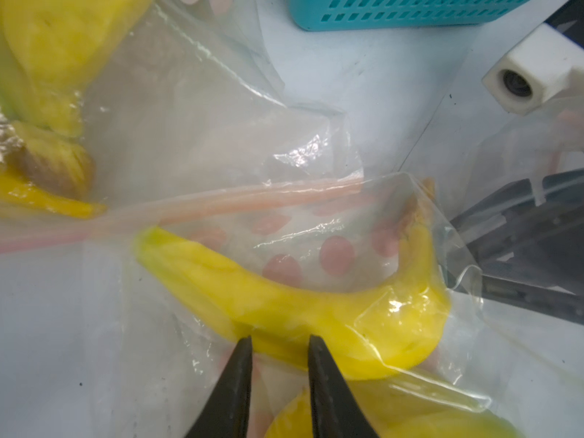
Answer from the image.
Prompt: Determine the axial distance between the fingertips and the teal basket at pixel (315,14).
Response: Estimated 5.5 inches.

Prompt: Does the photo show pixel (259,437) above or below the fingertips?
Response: In the photo, pixel (259,437) is below the fingertips.

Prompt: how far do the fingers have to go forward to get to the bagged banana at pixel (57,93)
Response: The bagged banana at pixel (57,93): 2.0 inches.

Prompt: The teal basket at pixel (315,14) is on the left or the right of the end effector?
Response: Right, as far as I can tell.

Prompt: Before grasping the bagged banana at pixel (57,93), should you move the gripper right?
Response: No.

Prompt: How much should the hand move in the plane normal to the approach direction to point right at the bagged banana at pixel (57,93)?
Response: You'd move 3.7 inches to the left and 3.3 inches up.

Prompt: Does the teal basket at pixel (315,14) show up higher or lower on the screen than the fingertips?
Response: The teal basket at pixel (315,14) is higher in the picture.

